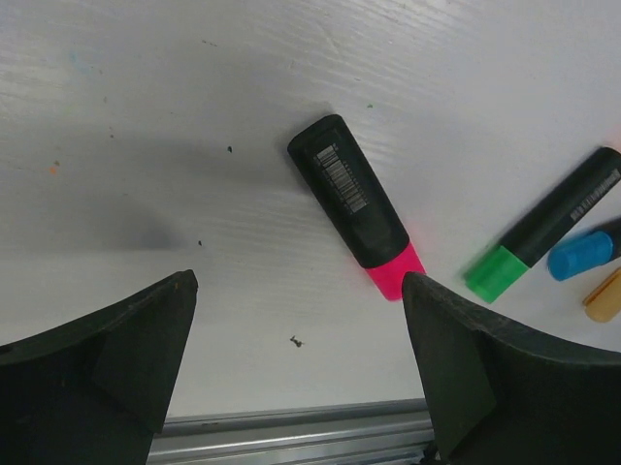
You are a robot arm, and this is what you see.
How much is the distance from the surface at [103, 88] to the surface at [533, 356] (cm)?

13.5

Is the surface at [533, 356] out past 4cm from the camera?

Yes.

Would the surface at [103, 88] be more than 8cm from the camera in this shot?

Yes.

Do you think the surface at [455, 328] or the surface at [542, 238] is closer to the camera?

surface at [455, 328]

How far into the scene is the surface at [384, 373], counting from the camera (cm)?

27.3

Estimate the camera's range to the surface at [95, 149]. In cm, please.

12.8

